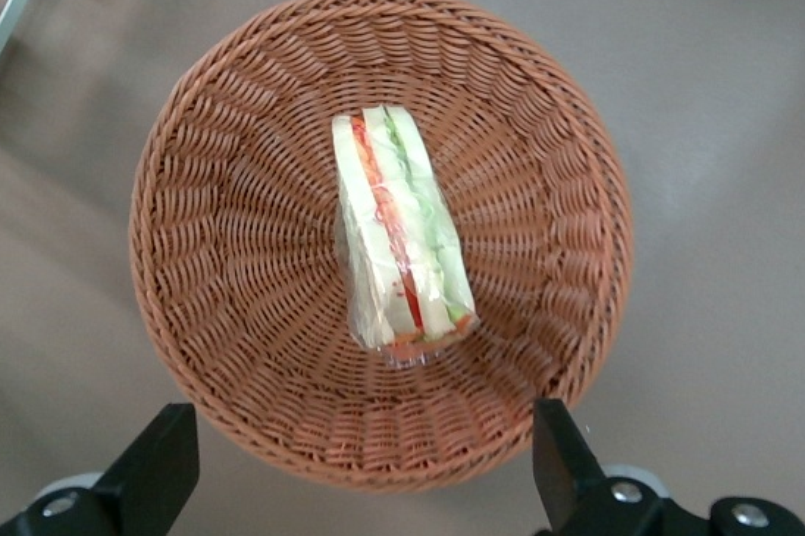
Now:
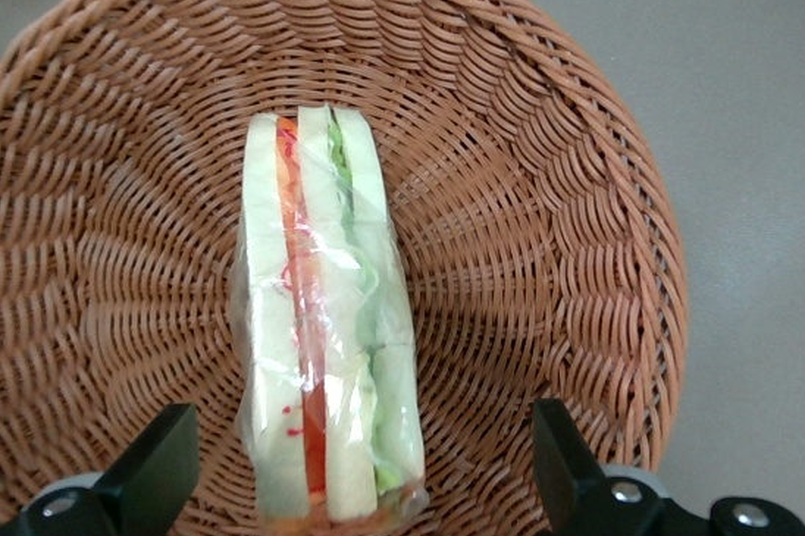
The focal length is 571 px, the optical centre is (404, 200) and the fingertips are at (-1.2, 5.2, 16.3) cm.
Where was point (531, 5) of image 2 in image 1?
[511, 27]
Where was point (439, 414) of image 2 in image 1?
[478, 306]
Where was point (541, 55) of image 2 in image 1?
[520, 59]
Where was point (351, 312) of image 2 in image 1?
[421, 230]
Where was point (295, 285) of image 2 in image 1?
[385, 219]
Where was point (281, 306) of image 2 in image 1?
[379, 231]
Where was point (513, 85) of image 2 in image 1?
[504, 79]
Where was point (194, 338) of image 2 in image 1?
[305, 273]
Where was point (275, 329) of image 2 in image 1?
[379, 243]
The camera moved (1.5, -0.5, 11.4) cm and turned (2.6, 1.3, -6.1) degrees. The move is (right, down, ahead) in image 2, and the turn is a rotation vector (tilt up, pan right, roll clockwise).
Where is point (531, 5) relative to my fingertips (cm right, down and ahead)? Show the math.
Match in image 1: (511, 27)
Lens distortion: small
With the camera's turn undone = (511, 27) rotated by (-2.6, -1.3, 6.1) degrees = (513, 67)
Shift in y = 67 - 5 = 62 px
Pixels from centre = 67 - 200 = -133 px
Depth = (focal length * move down - pixels from centre * move ahead) / shift = (571 * (-0.5) - (-133) * 11.4) / 62 = (-285.5 - (-1516.2)) / 62 = 1230.7 / 62 = 19.9 cm
Right of the camera = (x - centre x) * depth / focal length = (531 - 404) * 19.9 / 571 = 4.4 cm
Down from the camera = (y - centre y) * depth / focal length = (5 - 200) * 19.9 / 571 = -6.8 cm
From the fingertips = (right, down, depth) - fingertips = (4.4, -6.8, 19.9) - (-1.2, 5.2, 16.3) = (5.6, -12.0, 3.6) cm
Between the fingers? no
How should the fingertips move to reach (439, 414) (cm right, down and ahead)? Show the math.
Match in image 1: (478, 306)
Lens distortion: small
With the camera's turn undone = (478, 306) rotated by (-2.6, -1.3, 6.1) degrees = (452, 339)
Shift in y = 339 - 414 = -75 px
Pixels from centre = 339 - 200 = 139 px
Depth = (focal length * move down - pixels from centre * move ahead) / shift = (571 * (-0.5) - 139 * 11.4) / (-75) = (-285.5 - 1584.6) / (-75) = -1870.1 / (-75) = 24.9 cm
Right of the camera = (x - centre x) * depth / focal length = (439 - 404) * 24.9 / 571 = 1.5 cm
Down from the camera = (y - centre y) * depth / focal length = (414 - 200) * 24.9 / 571 = 9.3 cm
From the fingertips = (right, down, depth) - fingertips = (1.5, 9.3, 24.9) - (-1.2, 5.2, 16.3) = (2.7, 4.1, 8.6) cm
Between the fingers? no
